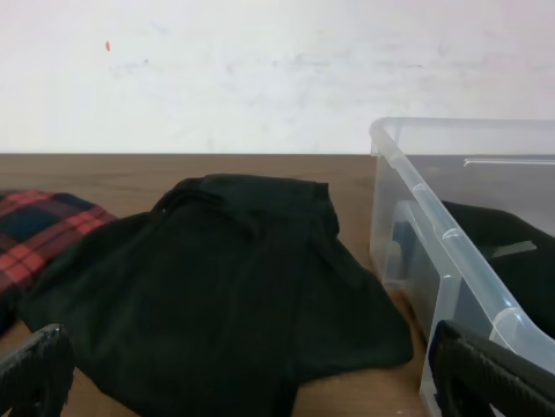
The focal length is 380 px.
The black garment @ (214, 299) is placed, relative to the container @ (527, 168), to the left in this shot.
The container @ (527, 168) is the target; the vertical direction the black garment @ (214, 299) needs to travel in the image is up.
